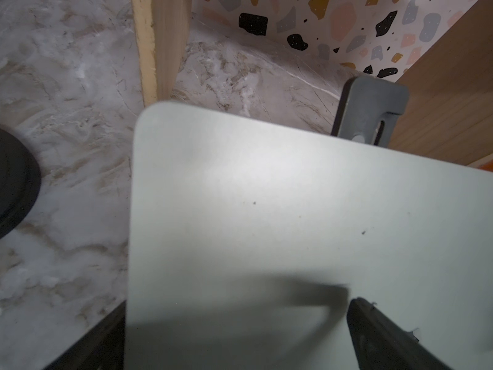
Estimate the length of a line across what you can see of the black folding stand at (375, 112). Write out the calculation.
Physical size ≈ 2.9 cm
Edges: (338, 102), (397, 119)
Size in pixels = √((397 - 338)² + (119 - 102)²) = 61 px
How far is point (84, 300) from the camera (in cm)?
16.3
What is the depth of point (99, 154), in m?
0.210
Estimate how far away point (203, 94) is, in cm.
28.7
